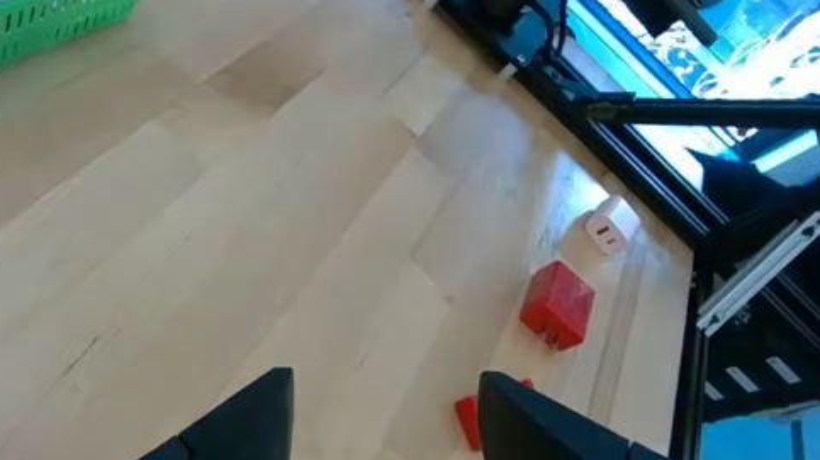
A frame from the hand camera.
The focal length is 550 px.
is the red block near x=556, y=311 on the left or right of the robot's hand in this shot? Right
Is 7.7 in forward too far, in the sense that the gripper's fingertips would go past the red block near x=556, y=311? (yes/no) No
